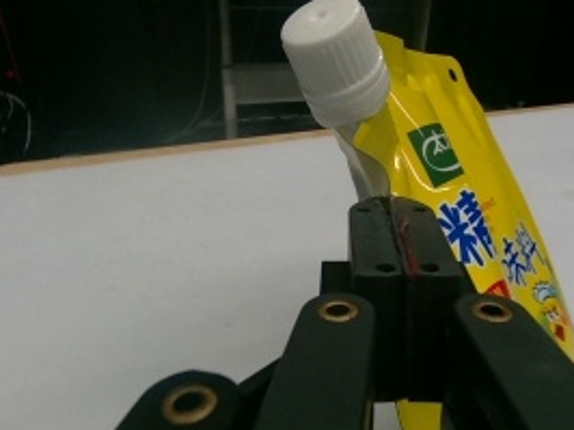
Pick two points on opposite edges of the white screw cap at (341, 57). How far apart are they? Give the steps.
Physical size ≈ 2.3 cm
Edges: (297, 76), (377, 43)
Size in the image = √((377 − 297)² + (76 − 43)²) = 87 px
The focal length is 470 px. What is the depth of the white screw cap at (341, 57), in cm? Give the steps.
Depth = focal length × physical size ÷ size in the image = 470 × 2.3 ÷ 87 = 12.4 cm
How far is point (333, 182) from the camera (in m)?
0.418
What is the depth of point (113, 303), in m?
0.278
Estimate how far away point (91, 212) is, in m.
0.356
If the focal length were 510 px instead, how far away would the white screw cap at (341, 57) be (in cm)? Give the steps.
Depth = focal length × physical size ÷ size in the image = 510 × 2.3 ÷ 87 = 13.5 cm
